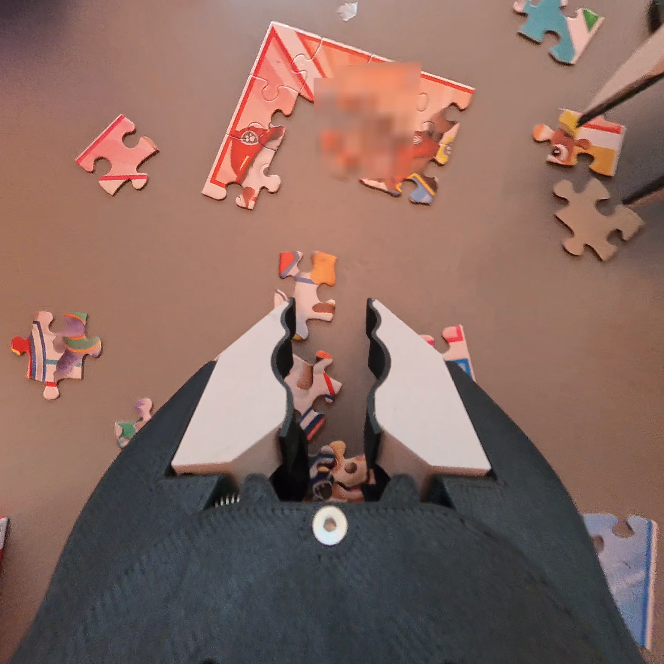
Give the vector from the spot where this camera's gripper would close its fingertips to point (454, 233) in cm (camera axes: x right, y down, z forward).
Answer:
(7.2, -4.2, 1.3)

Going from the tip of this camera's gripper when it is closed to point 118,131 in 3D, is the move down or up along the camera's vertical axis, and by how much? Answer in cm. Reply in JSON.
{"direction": "up", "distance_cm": 10.7}

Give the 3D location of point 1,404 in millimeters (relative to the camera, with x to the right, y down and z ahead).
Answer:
(-194, 43, 163)

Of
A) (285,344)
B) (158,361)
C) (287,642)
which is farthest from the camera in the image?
(158,361)

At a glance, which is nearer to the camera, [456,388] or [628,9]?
[456,388]

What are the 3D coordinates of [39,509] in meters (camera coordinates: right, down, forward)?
(-0.167, 0.102, 0.159)

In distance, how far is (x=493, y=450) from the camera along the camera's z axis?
6.6cm

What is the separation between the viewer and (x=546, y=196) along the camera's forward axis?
0.540 feet

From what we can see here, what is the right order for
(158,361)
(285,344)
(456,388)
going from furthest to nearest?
1. (158,361)
2. (285,344)
3. (456,388)

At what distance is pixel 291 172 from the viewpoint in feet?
0.554

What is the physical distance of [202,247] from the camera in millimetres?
167

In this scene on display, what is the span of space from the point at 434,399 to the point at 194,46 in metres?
0.246

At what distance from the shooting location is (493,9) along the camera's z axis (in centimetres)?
17.1

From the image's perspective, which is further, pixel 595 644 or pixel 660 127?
pixel 660 127

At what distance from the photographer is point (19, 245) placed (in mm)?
168

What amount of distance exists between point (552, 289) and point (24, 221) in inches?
12.50

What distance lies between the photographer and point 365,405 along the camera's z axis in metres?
0.160

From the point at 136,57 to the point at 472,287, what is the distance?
0.250 metres

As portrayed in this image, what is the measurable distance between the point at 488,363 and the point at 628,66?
141mm

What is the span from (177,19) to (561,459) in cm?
34.9

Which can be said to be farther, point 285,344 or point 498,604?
point 285,344

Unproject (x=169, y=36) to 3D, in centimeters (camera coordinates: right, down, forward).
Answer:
(-10.1, -18.4, 17.4)

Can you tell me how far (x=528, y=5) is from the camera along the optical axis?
16.9 cm

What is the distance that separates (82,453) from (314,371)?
142 mm

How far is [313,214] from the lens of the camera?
16.7 cm

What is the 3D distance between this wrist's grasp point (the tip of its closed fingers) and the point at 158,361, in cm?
10.8

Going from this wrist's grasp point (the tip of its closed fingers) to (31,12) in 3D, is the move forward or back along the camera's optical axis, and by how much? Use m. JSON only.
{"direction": "forward", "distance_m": 0.024}
